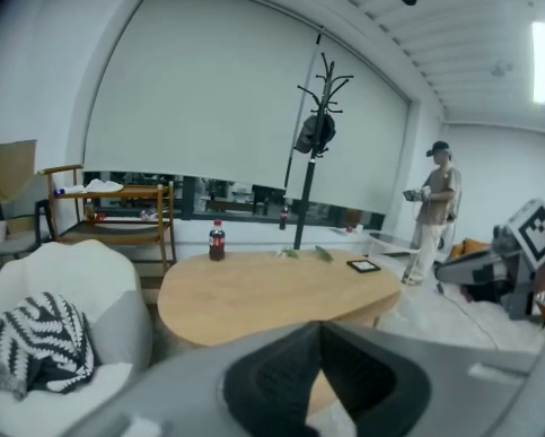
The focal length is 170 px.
i need the depth for the point at (196, 260)
=> Roughly 25.5 in.
i need the depth for the point at (420, 261)
=> Roughly 51.5 in.
i need the depth for the point at (161, 267)
=> Roughly 41.7 in.
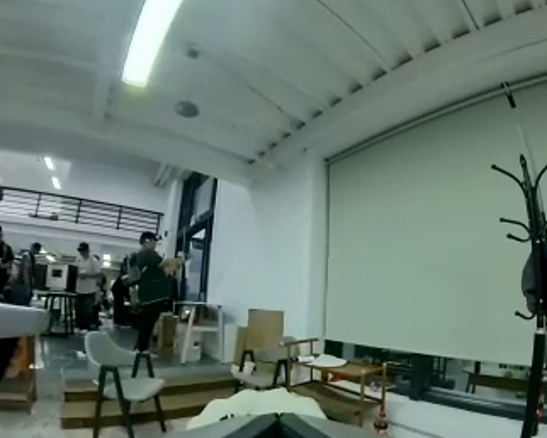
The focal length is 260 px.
i need the depth for the point at (349, 53)
=> Roughly 71.1 in.
i need the depth for the point at (520, 286)
=> Roughly 42.1 in.
i need the depth for the point at (357, 216)
=> Roughly 85.4 in.
